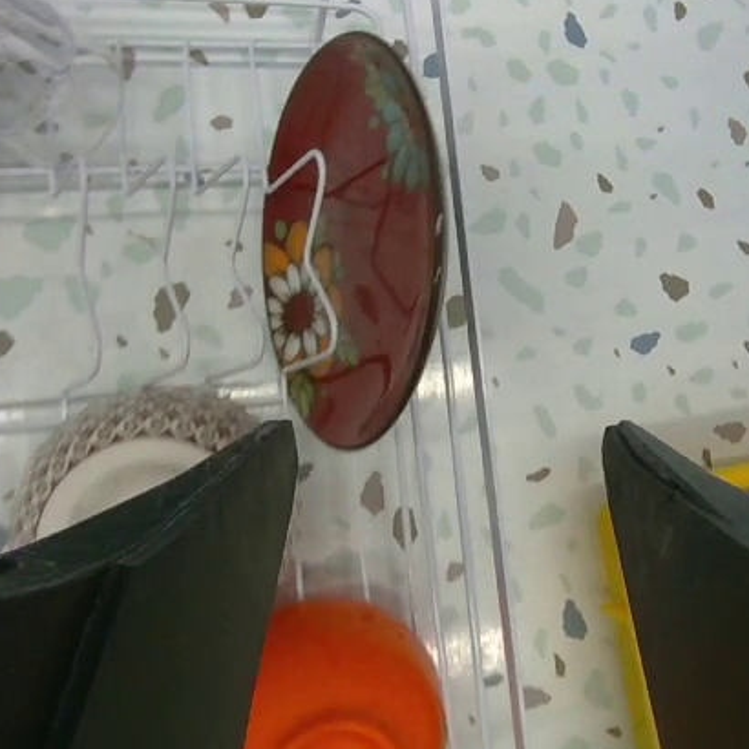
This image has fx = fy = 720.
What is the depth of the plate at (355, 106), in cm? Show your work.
Physical size ≈ 15.1 cm
Edge pixels: (354, 33), (354, 448)
Size in pixels = 448 − 33 = 415 px
Depth = focal length × physical size ÷ size in pixels = 720 × 15.1 ÷ 415 = 26.2 cm
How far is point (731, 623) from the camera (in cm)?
8.2
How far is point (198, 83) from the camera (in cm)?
35.6
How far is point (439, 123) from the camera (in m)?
0.39
